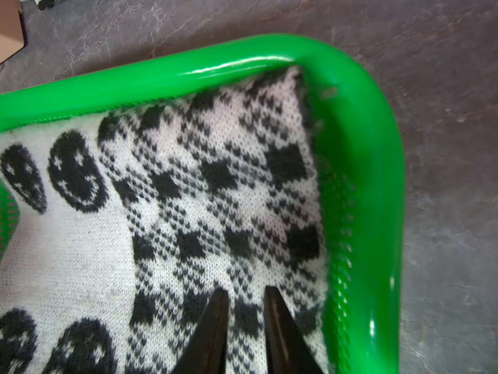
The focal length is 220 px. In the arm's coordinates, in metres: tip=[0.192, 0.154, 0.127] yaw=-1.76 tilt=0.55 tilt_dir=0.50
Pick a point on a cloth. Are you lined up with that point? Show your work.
Cloth: pixel (166, 196)
Spot straight below the gripper: (244, 301)
Error right in the image ≈ -0.067 m
Error up in the image ≈ 0.036 m
Image right, in the arm's axes = (cos(yaw), sin(yaw)) = (cos(-1.76), sin(-1.76)) = (-0.188, -0.982)
Image up, in the arm's axes = (-sin(yaw), cos(yaw)) = (0.982, -0.188)
Move = error right × image right + error up × image up = -0.067 × (-0.188, -0.982) + 0.036 × (0.982, -0.188) = (0.048, 0.059) m
Goal = tip + move = (0.192, 0.154) + (0.048, 0.059) = (0.240, 0.213) m
Distance to move = √(0.048² + 0.059²) = 0.076 m
Lined up (within 0.02 m)? 0.076 ≥ 0.02, so no
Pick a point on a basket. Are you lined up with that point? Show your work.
Basket: pixel (359, 151)
Spot straight below the gripper: (244, 301)
Error right in the image ≈ 0.046 m
Error up in the image ≈ 0.062 m
Image right, in the arm's axes = (cos(yaw), sin(yaw)) = (cos(-1.76), sin(-1.76)) = (-0.188, -0.982)
Image up, in the arm's axes = (-sin(yaw), cos(yaw)) = (0.982, -0.188)
Move = error right × image right + error up × image up = 0.046 × (-0.188, -0.982) + 0.062 × (0.982, -0.188) = (0.052, -0.057) m
Goal = tip + move = (0.192, 0.154) + (0.052, -0.057) = (0.244, 0.097) m
Distance to move = √(0.052² + (-0.057)²) = 0.077 m
Lined up (within 0.02 m)? 0.077 ≥ 0.02, so no
